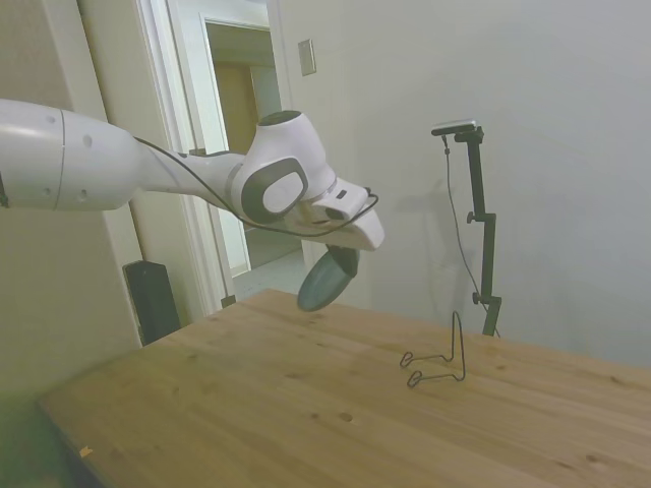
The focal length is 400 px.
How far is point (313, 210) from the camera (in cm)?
64.7
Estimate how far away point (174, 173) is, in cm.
58.9
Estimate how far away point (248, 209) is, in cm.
56.3
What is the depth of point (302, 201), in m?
0.643
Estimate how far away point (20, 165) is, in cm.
37.6
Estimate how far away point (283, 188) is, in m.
0.571
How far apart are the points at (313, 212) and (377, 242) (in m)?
0.117
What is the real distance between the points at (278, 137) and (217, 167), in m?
0.118
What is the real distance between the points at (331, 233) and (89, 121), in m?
0.401
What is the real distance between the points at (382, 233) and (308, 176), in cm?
16.2
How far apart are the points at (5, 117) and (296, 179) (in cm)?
33.2
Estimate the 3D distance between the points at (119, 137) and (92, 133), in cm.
3.0
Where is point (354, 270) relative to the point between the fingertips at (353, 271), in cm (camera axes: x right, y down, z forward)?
0.1, -0.3, -1.6
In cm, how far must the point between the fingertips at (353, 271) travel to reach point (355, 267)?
1.8
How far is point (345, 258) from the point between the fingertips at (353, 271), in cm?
5.3
